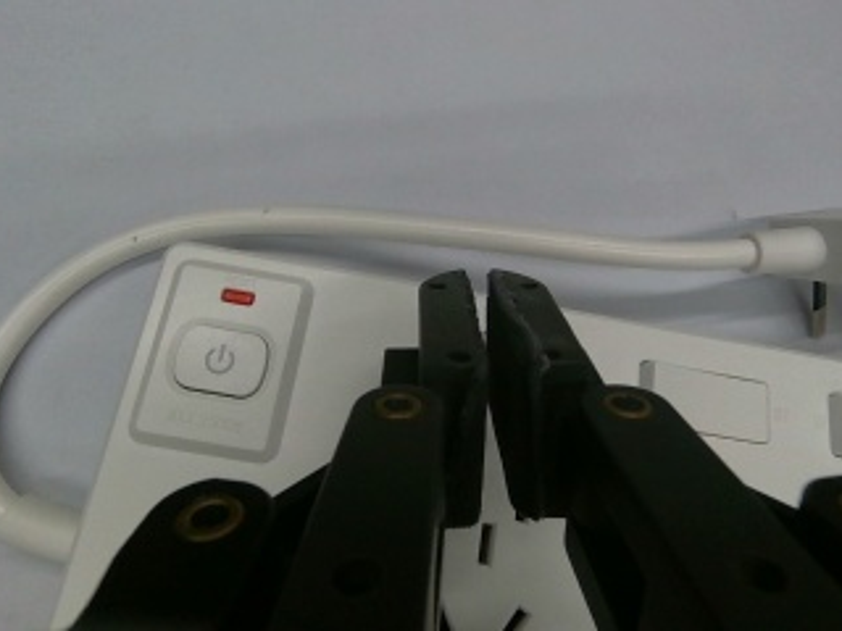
Q: Give your best guess for how wide the power button is.
A: ~1.7 centimeters
Q: How far is it from the power button seen at column 219, row 366 over to the white power strip seen at column 806, row 416?
A: ~12.5 centimeters
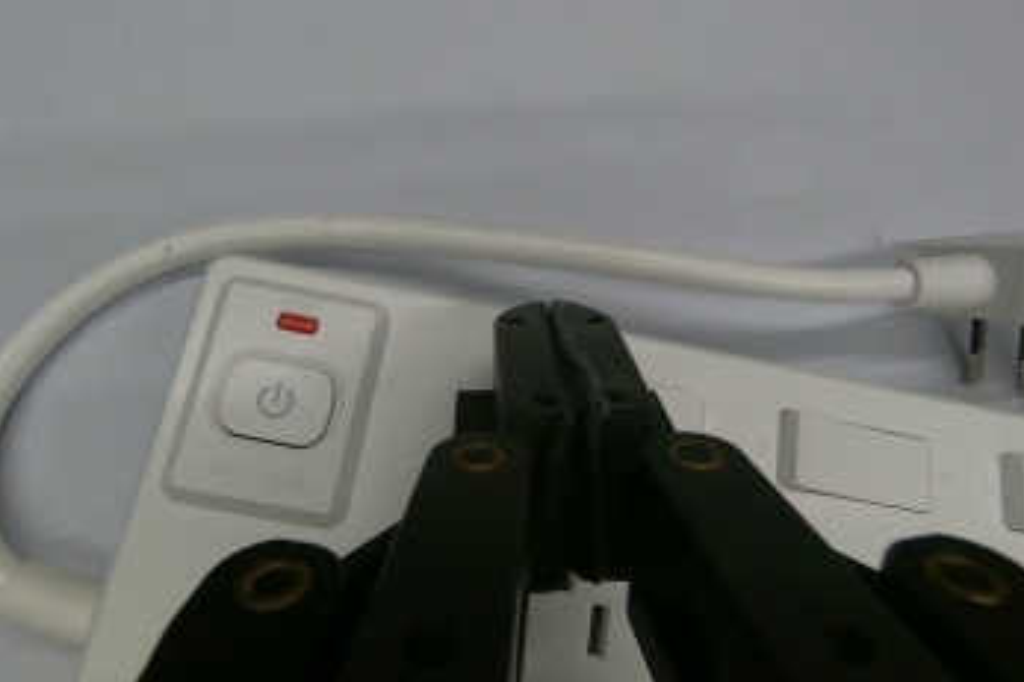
Q: How far is it from the power button seen at column 275, row 403 over to the white power strip seen at column 892, row 465?
A: ~10.9 centimeters
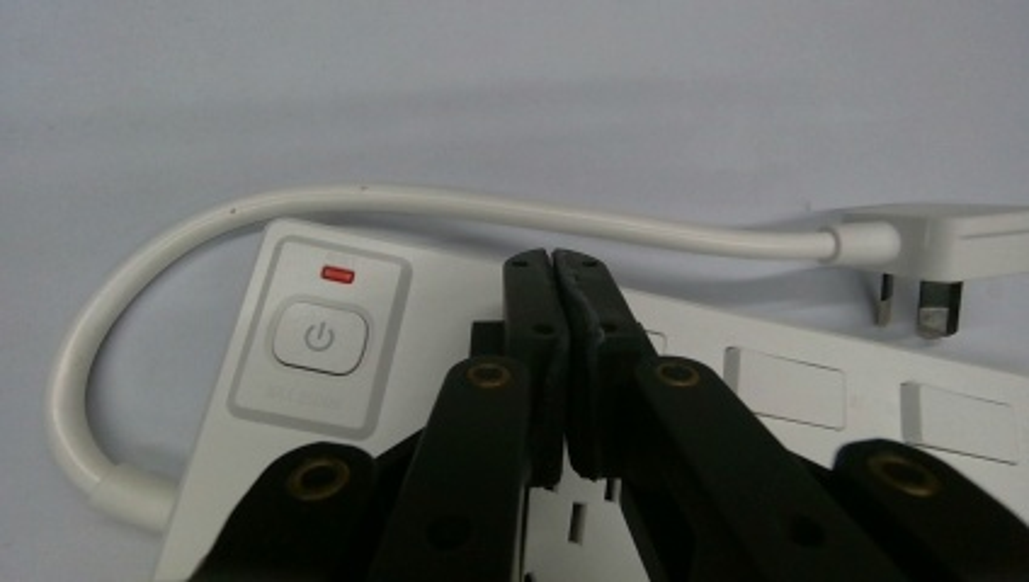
Q: How far is it from the power button seen at column 319, row 340 over to the plug seen at column 962, row 238?
A: ~14.9 centimeters
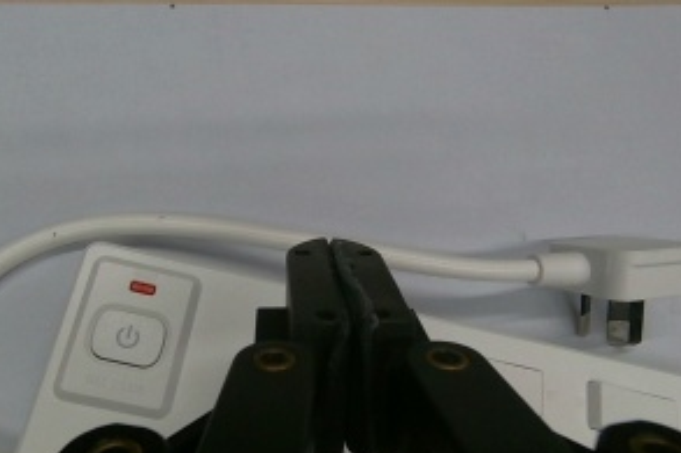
Q: How far is it from the plug seen at column 642, row 268 over to the power button seen at column 128, row 331?
A: ~15.1 centimeters
